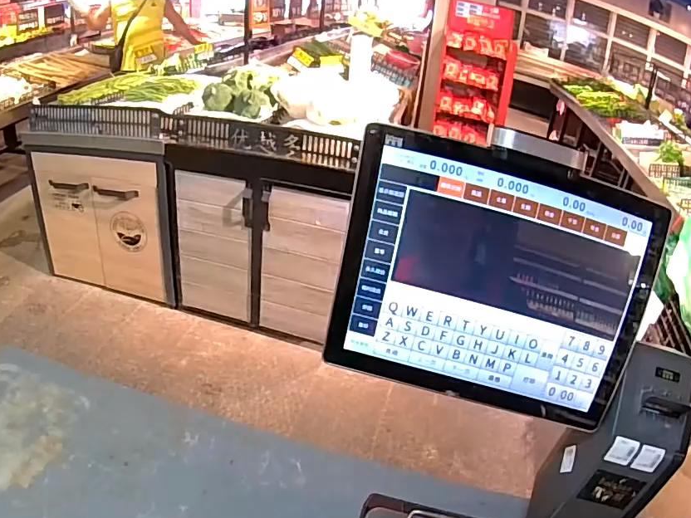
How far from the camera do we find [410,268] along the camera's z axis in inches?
43.26

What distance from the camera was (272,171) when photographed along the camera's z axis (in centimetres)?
175.5

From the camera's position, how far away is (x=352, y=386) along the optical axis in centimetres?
191.7

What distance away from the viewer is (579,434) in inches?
23.20

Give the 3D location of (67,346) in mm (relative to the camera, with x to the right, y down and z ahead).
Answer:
(-1118, 340, 1825)

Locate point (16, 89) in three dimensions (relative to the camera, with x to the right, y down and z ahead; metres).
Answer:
(-2.006, -1.156, 2.620)

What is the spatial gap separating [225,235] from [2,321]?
1112 millimetres

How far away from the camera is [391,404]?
6.076ft

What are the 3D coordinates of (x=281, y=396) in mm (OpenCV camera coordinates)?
(-229, 506, 1826)

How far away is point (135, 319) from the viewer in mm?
2033

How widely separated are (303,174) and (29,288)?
1.463m

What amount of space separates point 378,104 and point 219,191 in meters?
0.721

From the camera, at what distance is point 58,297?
2.102 metres

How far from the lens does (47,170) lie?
191.1 centimetres

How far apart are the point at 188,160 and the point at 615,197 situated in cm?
159.5

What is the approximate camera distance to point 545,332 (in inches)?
21.01
